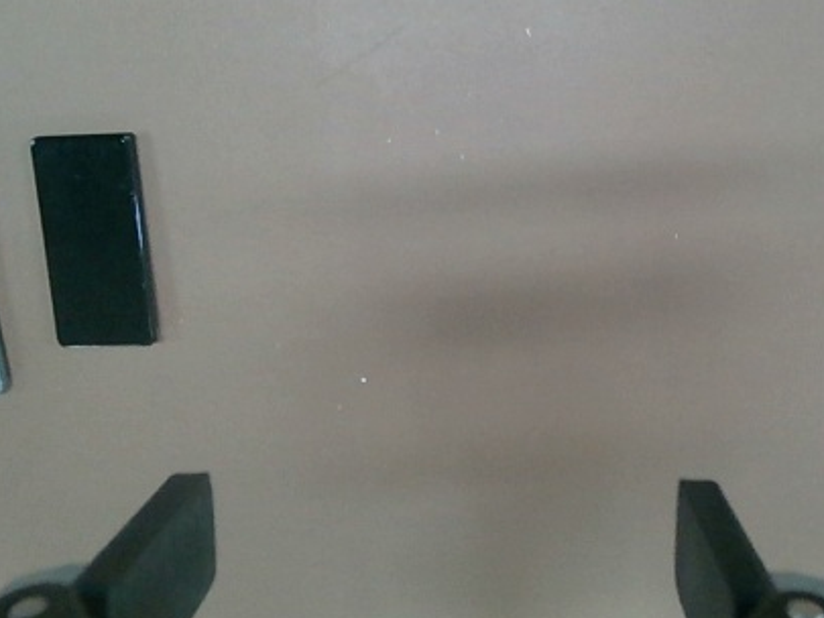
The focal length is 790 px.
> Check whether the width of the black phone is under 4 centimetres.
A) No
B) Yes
A
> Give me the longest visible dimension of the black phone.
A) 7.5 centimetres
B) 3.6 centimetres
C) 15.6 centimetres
C
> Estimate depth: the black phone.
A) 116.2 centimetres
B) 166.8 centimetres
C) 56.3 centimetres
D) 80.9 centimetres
C
